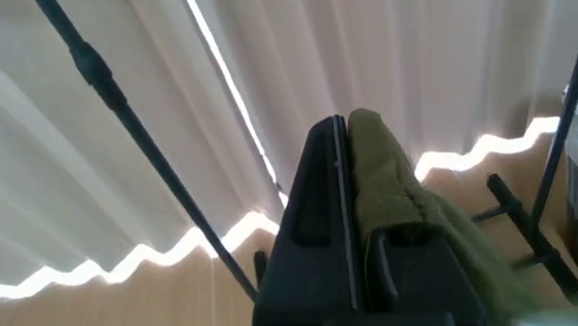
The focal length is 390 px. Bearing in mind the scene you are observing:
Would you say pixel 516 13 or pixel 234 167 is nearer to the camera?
pixel 516 13

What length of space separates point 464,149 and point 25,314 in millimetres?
1435

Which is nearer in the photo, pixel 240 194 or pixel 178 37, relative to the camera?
pixel 178 37

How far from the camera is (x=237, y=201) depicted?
3.855 feet

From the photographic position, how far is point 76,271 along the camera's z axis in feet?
4.129

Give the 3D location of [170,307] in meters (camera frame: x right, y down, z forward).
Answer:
(-0.337, 0.412, 1.149)

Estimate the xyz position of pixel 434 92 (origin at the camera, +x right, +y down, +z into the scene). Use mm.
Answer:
(372, -180, 962)

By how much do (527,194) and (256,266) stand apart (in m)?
0.789

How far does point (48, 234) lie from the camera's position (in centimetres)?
111.4

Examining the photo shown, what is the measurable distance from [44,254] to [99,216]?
0.217 meters

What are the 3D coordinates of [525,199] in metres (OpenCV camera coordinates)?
(0.651, 0.100, 1.026)

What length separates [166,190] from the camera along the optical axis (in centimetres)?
108.7

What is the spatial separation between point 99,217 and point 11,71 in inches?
19.44

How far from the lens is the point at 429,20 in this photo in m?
0.818

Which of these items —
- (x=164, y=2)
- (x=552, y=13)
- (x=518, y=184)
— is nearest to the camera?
(x=164, y=2)

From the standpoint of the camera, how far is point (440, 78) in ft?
3.054

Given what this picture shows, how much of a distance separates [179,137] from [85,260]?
1.871ft

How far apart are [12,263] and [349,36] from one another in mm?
1158

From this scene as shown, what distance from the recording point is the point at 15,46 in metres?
0.736

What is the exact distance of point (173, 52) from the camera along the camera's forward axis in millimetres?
805

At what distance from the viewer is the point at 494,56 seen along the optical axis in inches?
35.57

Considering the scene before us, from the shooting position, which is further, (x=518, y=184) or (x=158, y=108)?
(x=518, y=184)

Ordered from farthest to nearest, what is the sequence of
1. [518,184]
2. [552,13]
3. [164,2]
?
[518,184], [552,13], [164,2]
